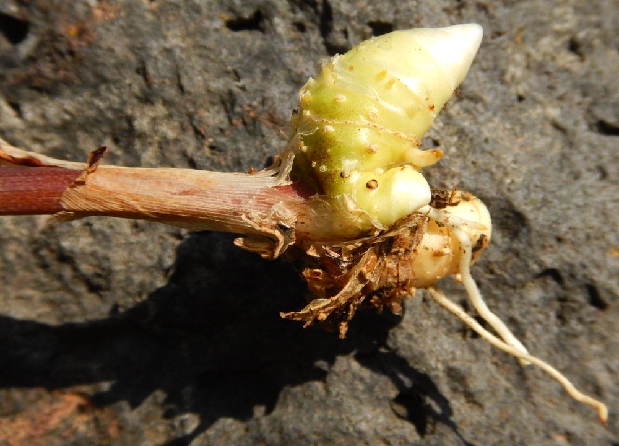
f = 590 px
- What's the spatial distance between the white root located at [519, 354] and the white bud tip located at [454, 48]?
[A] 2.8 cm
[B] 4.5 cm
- B
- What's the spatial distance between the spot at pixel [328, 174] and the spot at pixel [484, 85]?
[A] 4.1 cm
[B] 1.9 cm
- A
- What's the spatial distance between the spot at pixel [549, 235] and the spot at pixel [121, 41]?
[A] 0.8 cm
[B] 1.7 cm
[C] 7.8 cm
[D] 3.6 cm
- C
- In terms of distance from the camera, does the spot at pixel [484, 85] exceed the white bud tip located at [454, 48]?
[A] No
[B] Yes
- B
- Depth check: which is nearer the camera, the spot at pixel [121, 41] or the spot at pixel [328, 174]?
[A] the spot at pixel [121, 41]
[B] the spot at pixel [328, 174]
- B
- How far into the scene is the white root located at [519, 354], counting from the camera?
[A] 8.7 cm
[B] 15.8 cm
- A
